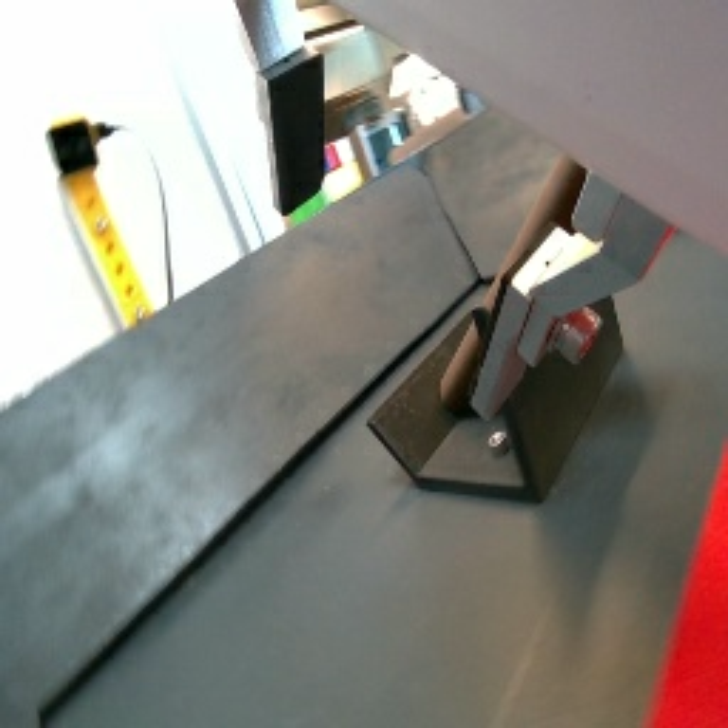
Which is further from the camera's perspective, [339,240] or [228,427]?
[339,240]

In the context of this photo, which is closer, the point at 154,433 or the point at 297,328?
the point at 154,433

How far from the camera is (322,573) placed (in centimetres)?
24.9

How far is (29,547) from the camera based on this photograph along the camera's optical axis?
1.034ft

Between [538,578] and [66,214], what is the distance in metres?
0.554

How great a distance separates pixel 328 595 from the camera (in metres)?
0.231

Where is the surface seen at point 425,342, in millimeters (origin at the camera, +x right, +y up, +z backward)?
(75, 20, -481)

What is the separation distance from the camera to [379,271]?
1.749ft

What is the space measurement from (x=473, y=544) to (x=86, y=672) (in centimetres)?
26.0

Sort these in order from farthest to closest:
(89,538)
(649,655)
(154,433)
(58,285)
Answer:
(58,285) > (154,433) > (89,538) > (649,655)

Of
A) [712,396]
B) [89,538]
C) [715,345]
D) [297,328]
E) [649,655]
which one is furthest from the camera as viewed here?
[297,328]

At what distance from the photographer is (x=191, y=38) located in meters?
0.567

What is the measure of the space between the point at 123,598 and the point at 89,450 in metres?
0.105

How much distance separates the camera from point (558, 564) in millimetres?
173

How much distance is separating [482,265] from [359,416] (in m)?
0.239

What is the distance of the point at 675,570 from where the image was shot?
0.148 m

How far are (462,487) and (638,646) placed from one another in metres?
0.108

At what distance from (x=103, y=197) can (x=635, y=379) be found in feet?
1.695

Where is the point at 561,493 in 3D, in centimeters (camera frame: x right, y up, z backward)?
(9.4, -4.3, -20.3)

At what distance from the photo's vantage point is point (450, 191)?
24.61 inches

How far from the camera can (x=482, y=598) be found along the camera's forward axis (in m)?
0.179

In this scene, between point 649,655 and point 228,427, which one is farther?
point 228,427

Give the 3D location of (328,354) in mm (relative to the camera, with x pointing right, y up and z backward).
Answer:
(-27, 10, -451)
